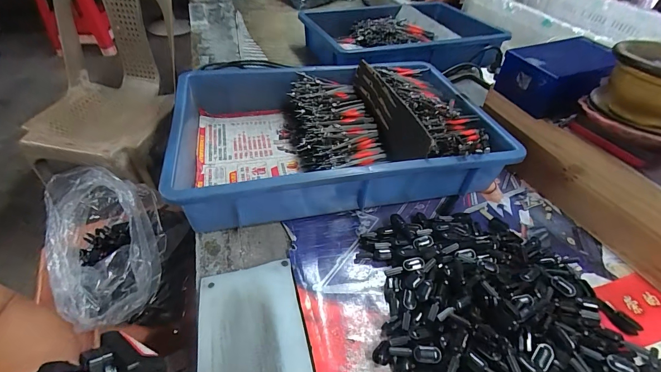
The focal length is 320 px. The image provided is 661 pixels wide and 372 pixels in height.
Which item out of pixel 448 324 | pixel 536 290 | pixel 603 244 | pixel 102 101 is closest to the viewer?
pixel 448 324

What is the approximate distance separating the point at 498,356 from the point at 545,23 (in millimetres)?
859

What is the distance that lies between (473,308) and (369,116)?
0.31 meters

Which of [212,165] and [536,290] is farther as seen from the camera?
[212,165]

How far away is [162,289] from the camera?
508mm

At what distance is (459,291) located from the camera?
12.32 inches

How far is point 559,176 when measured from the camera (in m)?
0.45

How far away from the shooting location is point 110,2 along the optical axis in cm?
108.7

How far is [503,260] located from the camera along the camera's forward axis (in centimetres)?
35.3

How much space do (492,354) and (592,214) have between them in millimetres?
267

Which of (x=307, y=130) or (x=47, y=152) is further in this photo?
(x=47, y=152)

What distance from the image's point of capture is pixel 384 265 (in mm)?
367

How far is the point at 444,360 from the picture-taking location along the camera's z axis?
278mm

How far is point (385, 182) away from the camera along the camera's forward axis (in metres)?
0.39

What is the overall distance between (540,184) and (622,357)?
0.26 m

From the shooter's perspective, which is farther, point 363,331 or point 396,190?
point 396,190

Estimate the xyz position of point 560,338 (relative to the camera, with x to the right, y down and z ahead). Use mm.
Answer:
(207, 137, 292)

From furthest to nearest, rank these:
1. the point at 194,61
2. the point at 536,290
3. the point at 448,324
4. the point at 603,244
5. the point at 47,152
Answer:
the point at 47,152 > the point at 194,61 > the point at 603,244 > the point at 536,290 > the point at 448,324

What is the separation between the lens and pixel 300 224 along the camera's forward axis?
407 millimetres

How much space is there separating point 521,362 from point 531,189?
29.2 cm

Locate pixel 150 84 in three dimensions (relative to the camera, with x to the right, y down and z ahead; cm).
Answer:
(-65.2, -36.7, 117.6)

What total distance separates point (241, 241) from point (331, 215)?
0.12 m

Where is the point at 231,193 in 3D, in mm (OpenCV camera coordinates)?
(-101, 8, 332)
